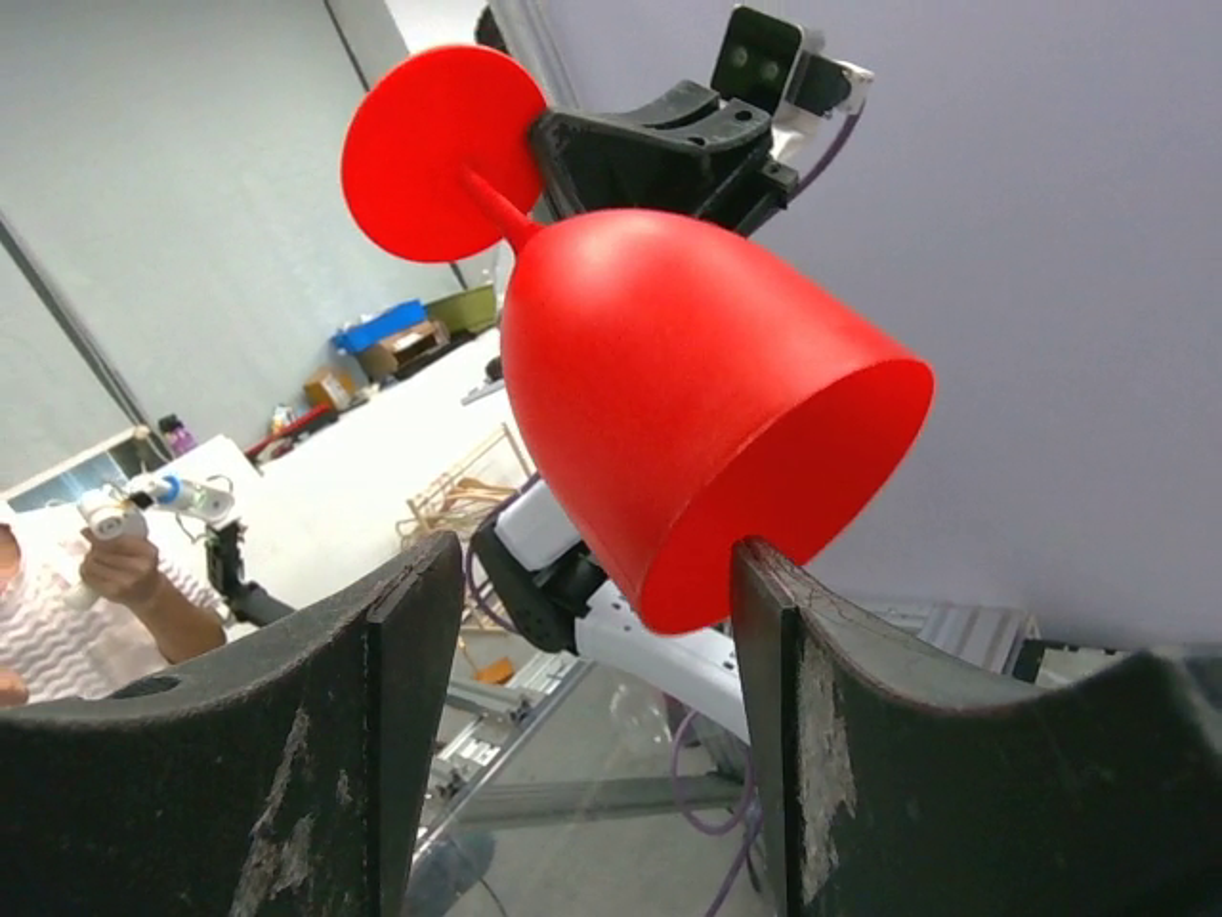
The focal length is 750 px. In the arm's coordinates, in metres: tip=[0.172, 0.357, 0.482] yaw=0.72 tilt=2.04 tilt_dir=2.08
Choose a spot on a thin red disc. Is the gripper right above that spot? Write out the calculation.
Thin red disc: pixel (461, 106)
Spot straight below the gripper: (609, 537)
Offset right in the picture ≈ -0.011 m
Offset up in the picture ≈ 0.110 m
Picture right, in the arm's axes = (cos(yaw), sin(yaw)) = (cos(0.72), sin(0.72)) = (0.752, 0.659)
Picture up, in the arm's axes = (-sin(yaw), cos(yaw)) = (-0.659, 0.752)
Move = offset right * picture right + offset up * picture up = -0.011 * (0.752, 0.659) + 0.110 * (-0.659, 0.752) = (-0.081, 0.075) m
Goal = tip + move = (0.172, 0.357) + (-0.081, 0.075) = (0.091, 0.432) m
Distance to move = sqrt((-0.081)^2 + 0.075^2) = 0.110 m
Lined up (within 0.02 m)? 0.110 >= 0.02, so no
